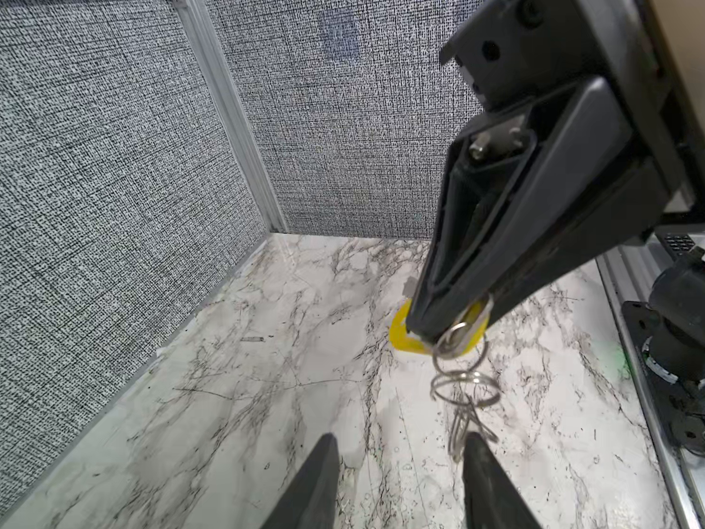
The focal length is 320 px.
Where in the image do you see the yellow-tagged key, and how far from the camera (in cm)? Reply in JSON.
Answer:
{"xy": [403, 340], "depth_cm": 11.4}

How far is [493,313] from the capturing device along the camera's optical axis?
0.307 ft

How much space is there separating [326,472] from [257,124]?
764 mm

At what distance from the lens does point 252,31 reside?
624 millimetres

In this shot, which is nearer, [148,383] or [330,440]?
[330,440]

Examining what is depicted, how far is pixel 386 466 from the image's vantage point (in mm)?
356

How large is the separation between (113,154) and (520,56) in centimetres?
62.8

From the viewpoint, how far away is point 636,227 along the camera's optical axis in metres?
0.085

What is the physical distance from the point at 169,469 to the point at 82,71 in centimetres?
51.8

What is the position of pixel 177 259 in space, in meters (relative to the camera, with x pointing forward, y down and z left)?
(0.655, -0.007, 0.324)

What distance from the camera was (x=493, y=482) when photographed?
0.225 ft

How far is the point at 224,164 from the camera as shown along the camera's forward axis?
0.742m

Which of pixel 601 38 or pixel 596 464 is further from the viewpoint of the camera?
pixel 596 464

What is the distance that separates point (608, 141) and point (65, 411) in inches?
26.50

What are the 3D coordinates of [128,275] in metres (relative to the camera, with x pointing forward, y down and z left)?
(0.581, 0.018, 0.362)

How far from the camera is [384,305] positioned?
545 millimetres

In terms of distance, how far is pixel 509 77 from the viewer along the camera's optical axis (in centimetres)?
10.1
